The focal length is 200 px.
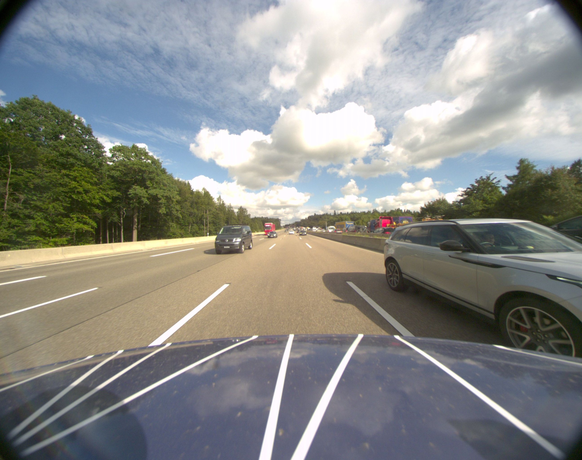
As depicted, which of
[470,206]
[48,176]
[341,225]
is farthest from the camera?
[341,225]

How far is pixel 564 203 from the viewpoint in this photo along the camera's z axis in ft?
91.0

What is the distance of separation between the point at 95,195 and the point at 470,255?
48.8 metres

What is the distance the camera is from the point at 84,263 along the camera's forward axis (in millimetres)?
12404

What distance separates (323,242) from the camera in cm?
2440

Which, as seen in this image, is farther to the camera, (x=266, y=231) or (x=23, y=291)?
(x=266, y=231)

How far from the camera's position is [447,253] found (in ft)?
13.7

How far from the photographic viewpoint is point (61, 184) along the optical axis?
119 ft

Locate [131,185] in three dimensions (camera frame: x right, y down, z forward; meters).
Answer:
(-36.87, -10.67, 46.76)

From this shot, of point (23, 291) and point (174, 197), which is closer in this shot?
point (23, 291)

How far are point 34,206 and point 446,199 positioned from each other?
3201 inches

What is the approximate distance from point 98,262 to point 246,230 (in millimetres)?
9056

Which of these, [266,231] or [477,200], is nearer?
[477,200]

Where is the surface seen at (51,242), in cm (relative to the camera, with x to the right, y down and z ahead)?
(-3800, 169, 3231)

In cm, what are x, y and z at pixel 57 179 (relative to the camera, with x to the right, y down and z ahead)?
(-3526, -800, 3075)

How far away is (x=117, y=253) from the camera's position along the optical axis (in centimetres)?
1659

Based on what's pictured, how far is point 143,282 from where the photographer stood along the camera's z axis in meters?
7.08

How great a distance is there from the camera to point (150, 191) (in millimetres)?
42577

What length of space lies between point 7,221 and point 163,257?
31.2 meters

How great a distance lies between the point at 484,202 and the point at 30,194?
77.0 metres

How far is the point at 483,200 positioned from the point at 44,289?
2395 inches

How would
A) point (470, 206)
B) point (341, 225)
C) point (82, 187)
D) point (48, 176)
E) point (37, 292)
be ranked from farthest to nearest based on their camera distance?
point (341, 225)
point (470, 206)
point (82, 187)
point (48, 176)
point (37, 292)

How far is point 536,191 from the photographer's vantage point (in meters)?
31.6
